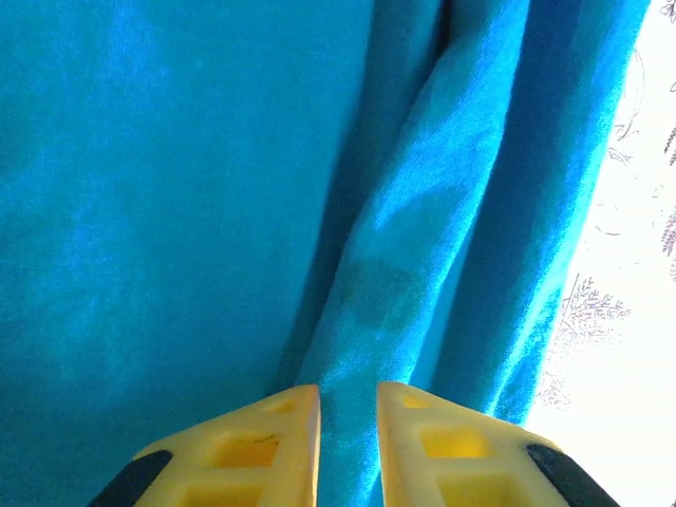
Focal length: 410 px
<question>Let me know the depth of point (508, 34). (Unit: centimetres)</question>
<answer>9.1 centimetres.</answer>
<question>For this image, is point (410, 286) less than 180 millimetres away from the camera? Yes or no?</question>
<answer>Yes.</answer>
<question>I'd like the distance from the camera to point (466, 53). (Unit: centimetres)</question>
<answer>9.2 centimetres.</answer>
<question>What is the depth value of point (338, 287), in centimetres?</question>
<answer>10.5 centimetres.</answer>
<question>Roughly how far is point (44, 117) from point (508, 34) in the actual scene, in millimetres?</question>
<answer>102 millimetres.</answer>
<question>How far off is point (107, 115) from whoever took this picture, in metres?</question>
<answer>0.089 metres.</answer>
